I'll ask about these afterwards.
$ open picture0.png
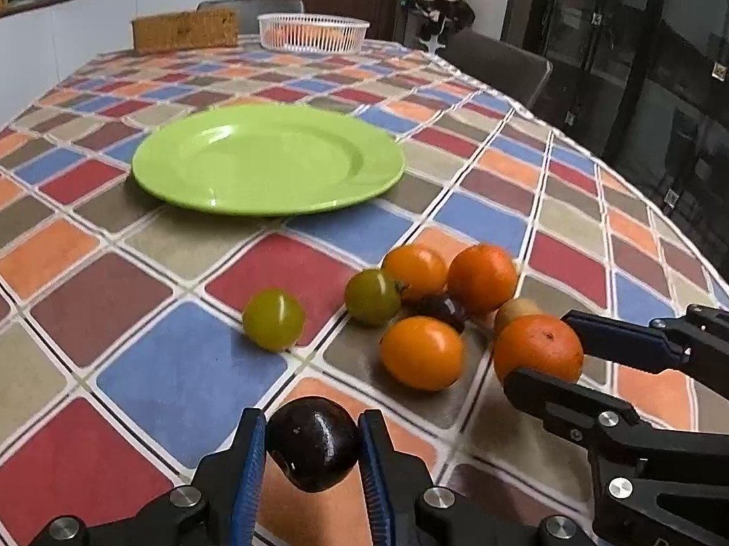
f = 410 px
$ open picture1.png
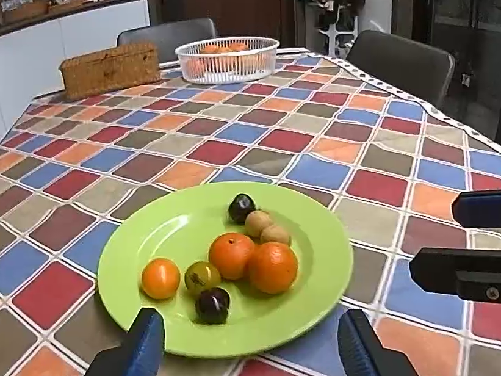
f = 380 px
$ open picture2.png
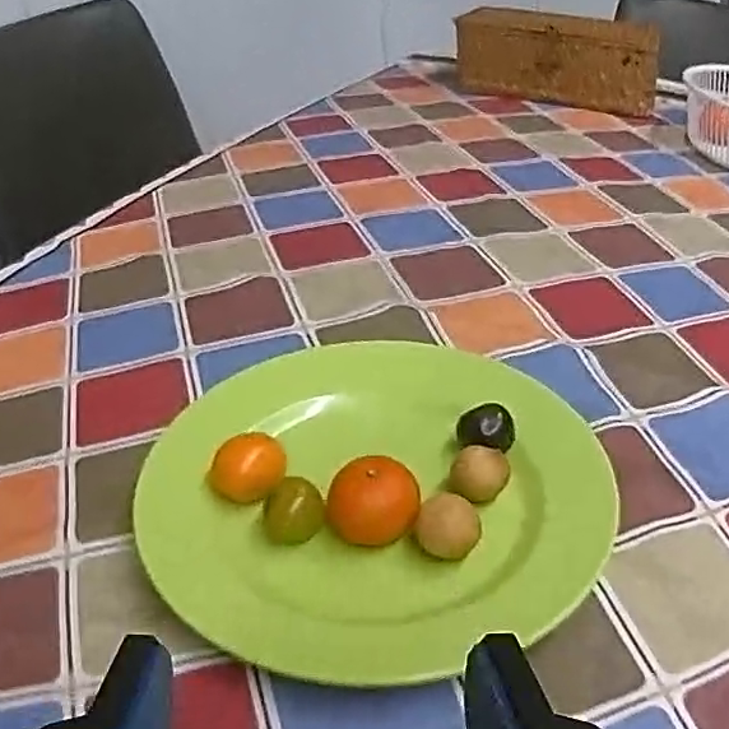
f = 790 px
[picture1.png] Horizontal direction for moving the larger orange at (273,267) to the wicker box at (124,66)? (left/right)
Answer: Left.
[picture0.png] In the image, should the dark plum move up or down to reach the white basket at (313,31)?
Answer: Up.
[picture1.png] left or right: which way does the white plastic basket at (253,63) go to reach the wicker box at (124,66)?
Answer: Left.
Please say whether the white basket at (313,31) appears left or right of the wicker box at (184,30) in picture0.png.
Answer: Right.
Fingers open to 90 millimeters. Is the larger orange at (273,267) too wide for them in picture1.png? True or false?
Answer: False.
